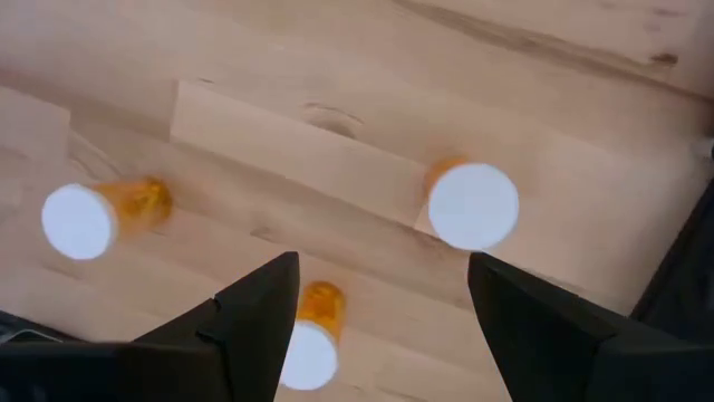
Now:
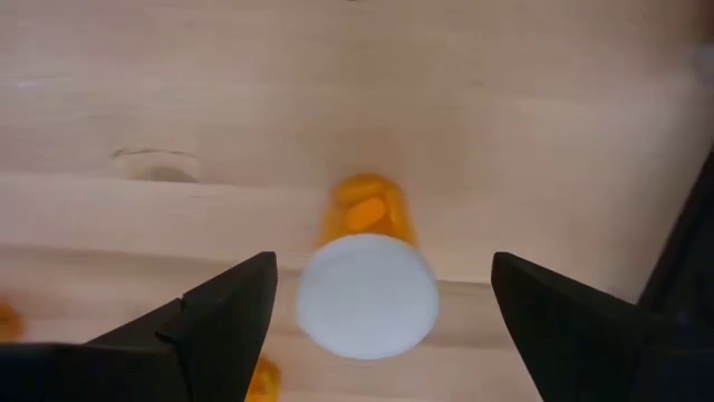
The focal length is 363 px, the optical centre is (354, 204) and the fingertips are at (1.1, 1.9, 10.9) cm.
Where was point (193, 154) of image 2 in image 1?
[361, 120]
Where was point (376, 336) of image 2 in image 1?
[475, 231]
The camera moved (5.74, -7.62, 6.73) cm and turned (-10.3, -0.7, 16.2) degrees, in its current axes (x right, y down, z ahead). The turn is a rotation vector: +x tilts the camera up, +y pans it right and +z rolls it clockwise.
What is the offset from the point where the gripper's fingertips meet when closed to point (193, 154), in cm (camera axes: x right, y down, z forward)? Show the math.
In image 1: (361, 120)
Lens distortion: small
With the camera's turn undone = (361, 120) rotated by (10.3, 0.7, -16.2) degrees = (331, 49)
Parallax in x = 331 - 193 = 138 px
Pixels from centre = 331 - 354 = -23 px
Depth = (focal length * move right - pixels from centre * move ahead) / parallax = (363 * 5.74 - (-23) * 6.73) / 138 = (2083.62 - (-154.79)) / 138 = 2238.41 / 138 = 16.2 cm
Right of the camera = (x - centre x) * depth / focal length = (193 - 354) * 16.2 / 363 = -7.2 cm
Down from the camera = (y - centre y) * depth / focal length = (154 - 204) * 16.2 / 363 = -2.2 cm
Offset = (right, down, depth) - fingertips = (-7.2, -2.2, 16.2) - (1.1, 1.9, 10.9) = (-8.3, -4.1, 5.3) cm
Between the fingers? no
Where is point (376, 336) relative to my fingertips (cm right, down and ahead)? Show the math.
In image 1: (475, 231)
Lens distortion: small
With the camera's turn undone = (475, 231) rotated by (10.3, 0.7, -16.2) degrees = (475, 130)
Parallax in y = 130 - 336 = -206 px
Pixels from centre = 130 - 204 = -74 px
Depth = (focal length * move down - pixels from centre * move ahead) / parallax = (363 * (-7.62) - (-74) * 6.73) / (-206) = (-2766.06 - (-498.02)) / (-206) = -2268.04 / (-206) = 11.0 cm
Right of the camera = (x - centre x) * depth / focal length = (376 - 354) * 11.0 / 363 = 0.7 cm
Down from the camera = (y - centre y) * depth / focal length = (336 - 204) * 11.0 / 363 = 4.0 cm
Offset = (right, down, depth) - fingertips = (0.7, 4.0, 11.0) - (1.1, 1.9, 10.9) = (-0.4, 2.1, 0.1) cm
Between the fingers? no
